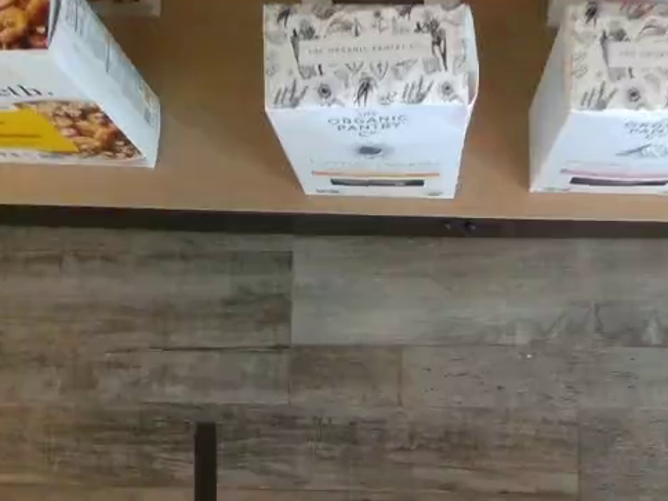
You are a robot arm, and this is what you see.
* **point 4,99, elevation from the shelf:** 13.6 cm
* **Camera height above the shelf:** 65.0 cm
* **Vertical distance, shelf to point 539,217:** 0.0 cm
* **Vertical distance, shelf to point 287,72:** 18.4 cm
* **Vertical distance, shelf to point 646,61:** 18.3 cm
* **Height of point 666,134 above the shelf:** 14.5 cm
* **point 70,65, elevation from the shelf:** 17.5 cm
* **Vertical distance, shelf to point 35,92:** 14.9 cm
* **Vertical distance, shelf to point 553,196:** 0.0 cm
